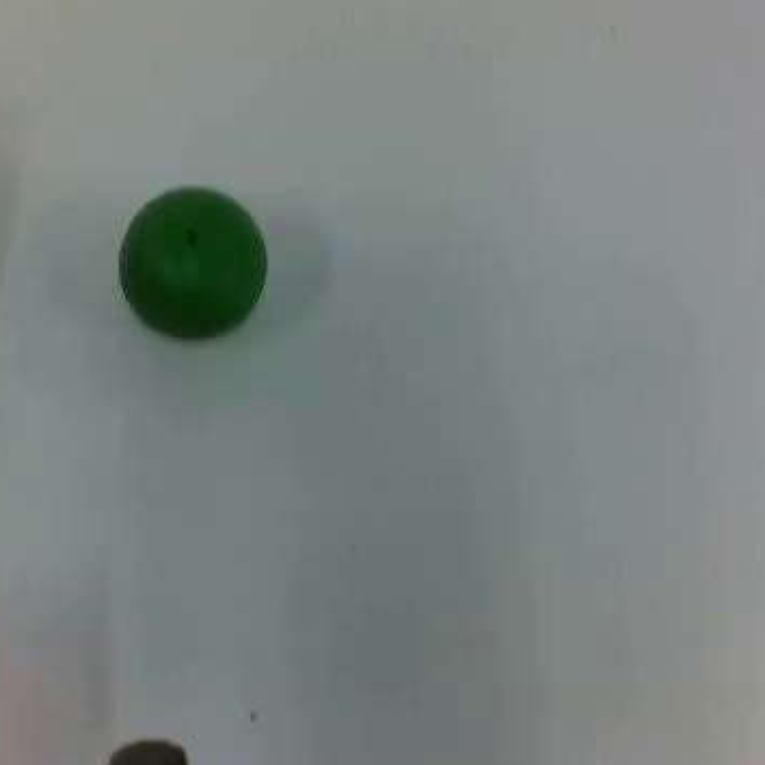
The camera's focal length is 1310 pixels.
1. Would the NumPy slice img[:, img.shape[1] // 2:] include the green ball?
no
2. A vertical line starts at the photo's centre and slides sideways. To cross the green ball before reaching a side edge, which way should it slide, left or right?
left
